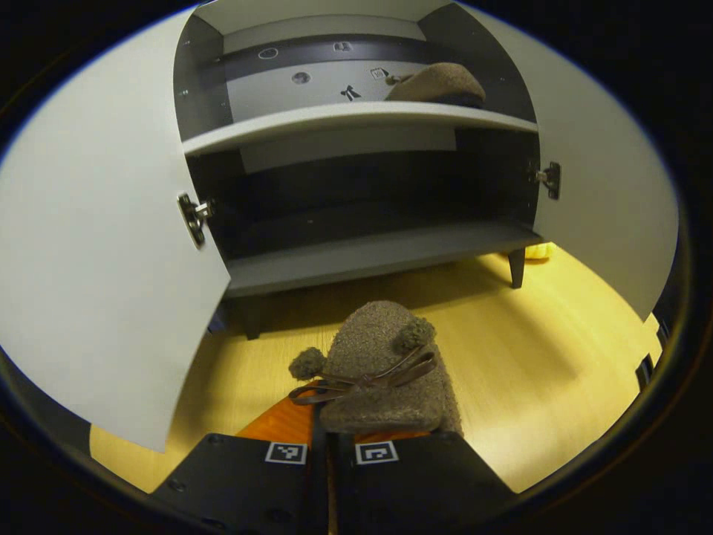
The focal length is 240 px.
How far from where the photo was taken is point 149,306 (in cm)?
12.1

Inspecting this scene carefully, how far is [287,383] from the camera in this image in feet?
0.876

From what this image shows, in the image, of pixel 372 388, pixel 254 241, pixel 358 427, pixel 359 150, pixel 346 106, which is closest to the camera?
pixel 358 427

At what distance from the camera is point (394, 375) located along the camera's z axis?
119 mm

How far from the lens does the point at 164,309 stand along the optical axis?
138 mm

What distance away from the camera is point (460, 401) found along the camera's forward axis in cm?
21.9

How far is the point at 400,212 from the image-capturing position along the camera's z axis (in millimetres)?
417

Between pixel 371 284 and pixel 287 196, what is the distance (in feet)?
0.892

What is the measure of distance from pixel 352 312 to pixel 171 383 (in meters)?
0.293

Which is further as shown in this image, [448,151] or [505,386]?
[448,151]

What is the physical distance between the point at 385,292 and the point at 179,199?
349mm

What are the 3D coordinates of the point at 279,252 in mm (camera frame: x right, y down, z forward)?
(-111, -25, 331)

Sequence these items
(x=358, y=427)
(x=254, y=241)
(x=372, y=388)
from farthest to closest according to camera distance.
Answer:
(x=254, y=241)
(x=372, y=388)
(x=358, y=427)

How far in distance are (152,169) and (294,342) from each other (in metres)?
0.314

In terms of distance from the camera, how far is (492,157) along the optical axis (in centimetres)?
35.2

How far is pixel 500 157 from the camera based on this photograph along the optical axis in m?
0.329

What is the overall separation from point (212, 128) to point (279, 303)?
1.243 ft

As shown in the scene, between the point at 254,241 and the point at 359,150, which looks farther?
the point at 359,150

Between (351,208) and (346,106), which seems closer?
(346,106)

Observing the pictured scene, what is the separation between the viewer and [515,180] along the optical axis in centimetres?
31.0

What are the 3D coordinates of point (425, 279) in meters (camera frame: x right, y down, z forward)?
(0.131, 0.024, 0.433)

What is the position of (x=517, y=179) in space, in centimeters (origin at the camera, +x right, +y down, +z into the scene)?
(27.5, -16.5, 30.5)

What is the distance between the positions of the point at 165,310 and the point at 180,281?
0.123ft
